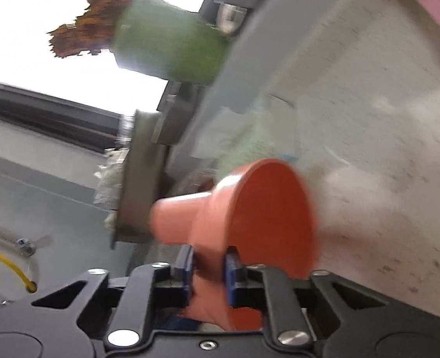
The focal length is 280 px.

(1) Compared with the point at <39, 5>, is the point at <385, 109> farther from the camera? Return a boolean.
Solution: false
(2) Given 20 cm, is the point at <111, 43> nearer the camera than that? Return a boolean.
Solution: false
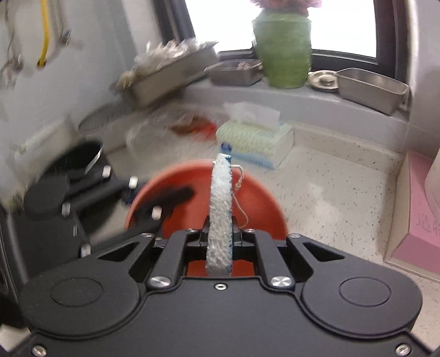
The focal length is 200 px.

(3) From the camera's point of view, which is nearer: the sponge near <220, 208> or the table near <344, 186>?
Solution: sponge
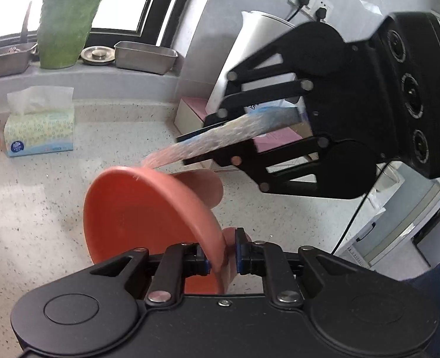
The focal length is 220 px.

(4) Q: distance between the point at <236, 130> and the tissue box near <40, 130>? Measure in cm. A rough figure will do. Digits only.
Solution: 32
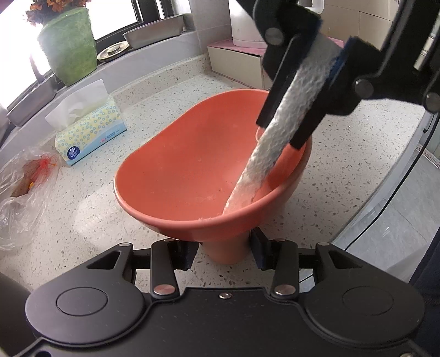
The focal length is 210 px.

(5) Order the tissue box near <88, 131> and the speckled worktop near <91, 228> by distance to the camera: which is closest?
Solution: speckled worktop
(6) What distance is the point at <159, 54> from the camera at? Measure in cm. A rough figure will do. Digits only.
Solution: 36
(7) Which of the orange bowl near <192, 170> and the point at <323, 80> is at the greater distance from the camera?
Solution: orange bowl near <192, 170>
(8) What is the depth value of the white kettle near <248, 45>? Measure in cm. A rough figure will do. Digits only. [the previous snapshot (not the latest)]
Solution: 33
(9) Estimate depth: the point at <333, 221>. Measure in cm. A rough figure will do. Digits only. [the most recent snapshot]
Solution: 17
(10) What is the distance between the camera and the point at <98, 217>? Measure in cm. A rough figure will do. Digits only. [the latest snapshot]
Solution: 21
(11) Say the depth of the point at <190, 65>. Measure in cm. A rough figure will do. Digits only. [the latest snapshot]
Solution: 41
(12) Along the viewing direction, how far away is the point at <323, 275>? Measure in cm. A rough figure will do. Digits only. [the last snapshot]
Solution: 7
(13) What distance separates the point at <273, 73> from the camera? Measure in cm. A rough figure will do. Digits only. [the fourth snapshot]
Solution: 8
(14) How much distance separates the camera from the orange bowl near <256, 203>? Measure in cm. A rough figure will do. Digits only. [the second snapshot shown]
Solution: 18
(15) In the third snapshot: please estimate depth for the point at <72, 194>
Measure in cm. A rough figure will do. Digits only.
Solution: 25
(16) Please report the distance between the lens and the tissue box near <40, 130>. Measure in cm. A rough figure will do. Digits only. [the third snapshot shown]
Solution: 25
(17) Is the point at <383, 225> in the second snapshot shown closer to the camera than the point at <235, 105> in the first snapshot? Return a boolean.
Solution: true
